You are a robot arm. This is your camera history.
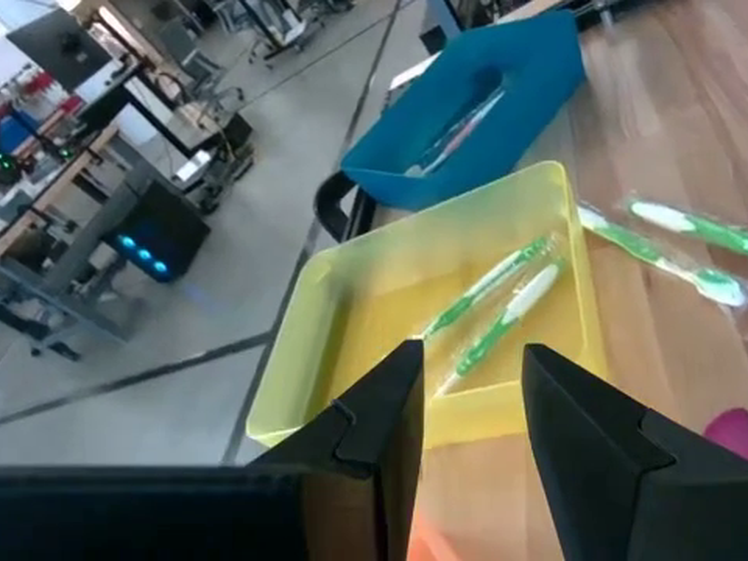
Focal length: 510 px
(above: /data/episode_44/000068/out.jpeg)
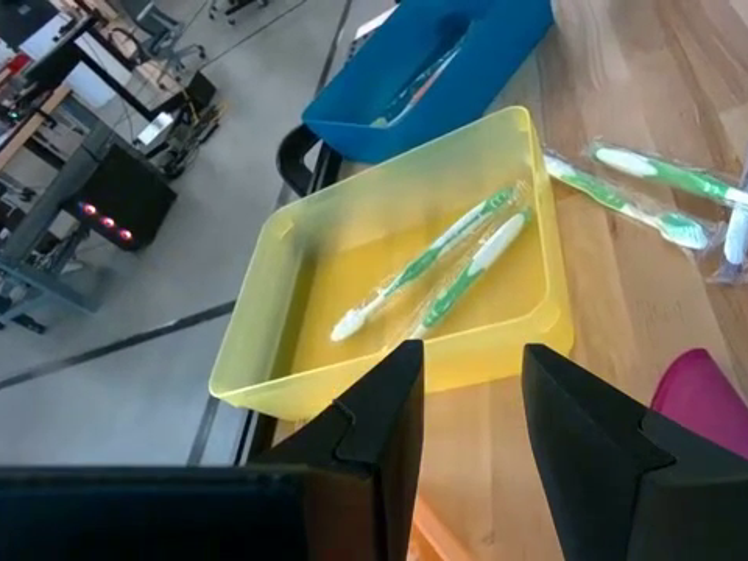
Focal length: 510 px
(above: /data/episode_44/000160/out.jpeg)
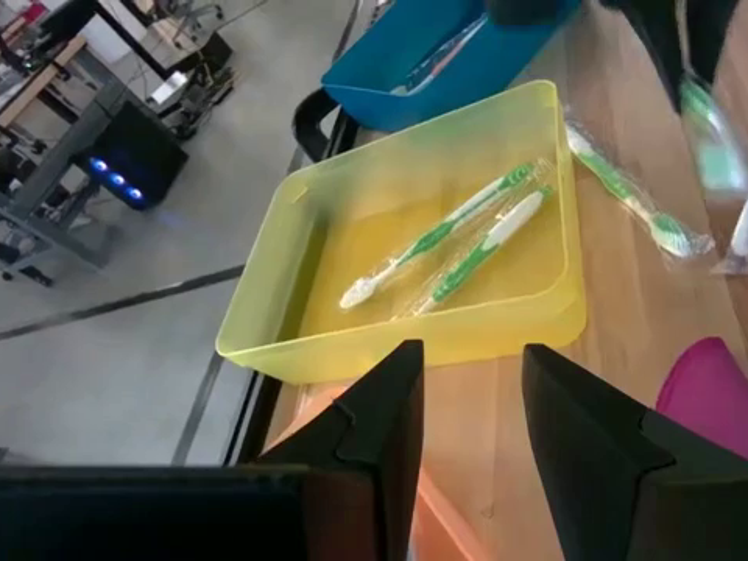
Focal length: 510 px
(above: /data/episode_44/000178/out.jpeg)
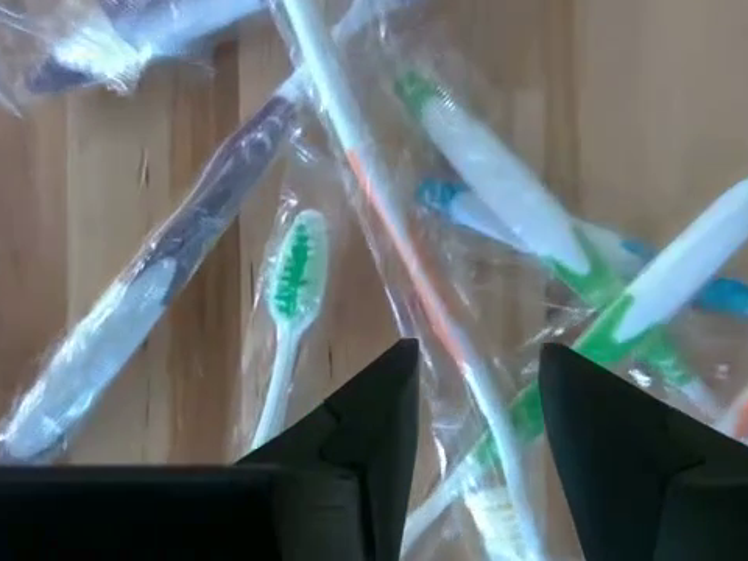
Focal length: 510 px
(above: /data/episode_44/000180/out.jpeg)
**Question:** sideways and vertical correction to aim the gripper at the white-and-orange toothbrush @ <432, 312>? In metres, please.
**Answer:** 0.011 m left and 0.002 m up.

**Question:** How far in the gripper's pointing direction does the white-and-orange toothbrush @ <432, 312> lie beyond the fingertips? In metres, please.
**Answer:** I'd say 0.030 m.

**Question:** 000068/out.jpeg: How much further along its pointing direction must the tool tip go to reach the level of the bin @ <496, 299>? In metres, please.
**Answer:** Approx. 0.279 m.

